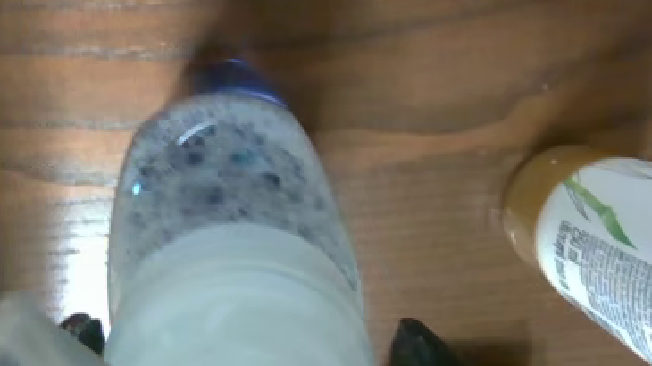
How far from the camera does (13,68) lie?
18.2 centimetres

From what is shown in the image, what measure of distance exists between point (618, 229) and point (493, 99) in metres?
0.066

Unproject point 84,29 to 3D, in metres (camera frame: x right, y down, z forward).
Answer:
(-0.080, -0.051, 0.182)

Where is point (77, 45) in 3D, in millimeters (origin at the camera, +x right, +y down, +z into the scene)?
(-83, -46, 183)

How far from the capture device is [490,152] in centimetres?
21.6

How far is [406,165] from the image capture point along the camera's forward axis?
21.2 centimetres

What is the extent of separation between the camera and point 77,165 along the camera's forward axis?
7.61 inches

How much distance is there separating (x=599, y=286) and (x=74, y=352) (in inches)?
5.43

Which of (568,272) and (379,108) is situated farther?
(379,108)

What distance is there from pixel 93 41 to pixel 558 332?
204 mm

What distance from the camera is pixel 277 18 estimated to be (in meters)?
0.192

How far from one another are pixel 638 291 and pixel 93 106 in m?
0.167

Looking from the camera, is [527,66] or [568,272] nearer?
[568,272]

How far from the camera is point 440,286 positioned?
227mm

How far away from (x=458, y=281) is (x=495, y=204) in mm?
32

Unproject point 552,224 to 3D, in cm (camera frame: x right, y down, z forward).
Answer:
(6.8, 1.2, 18.8)

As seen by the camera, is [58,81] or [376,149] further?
[376,149]

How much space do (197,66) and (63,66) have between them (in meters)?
0.046

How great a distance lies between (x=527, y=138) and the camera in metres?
0.217

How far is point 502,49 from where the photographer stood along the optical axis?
8.15 inches

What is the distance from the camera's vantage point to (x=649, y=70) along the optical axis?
8.56 inches
